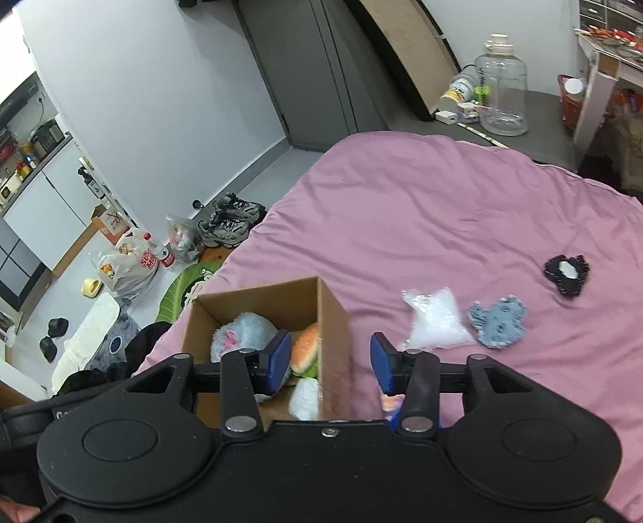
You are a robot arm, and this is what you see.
Question: Where along the depth axis is the pink bed sheet at (442, 209), counting from the camera, in millimeters?
Answer: Maybe 402 mm.

Question: Please tell me the depth of the black patch toy at (567, 274) as seen from the camera. (in millimeters)
Answer: I'd estimate 266 mm.

Question: Tell me the distance from the viewpoint to the blue denim patch toy at (498, 322). (in millimeters)
Answer: 267 mm, roughly.

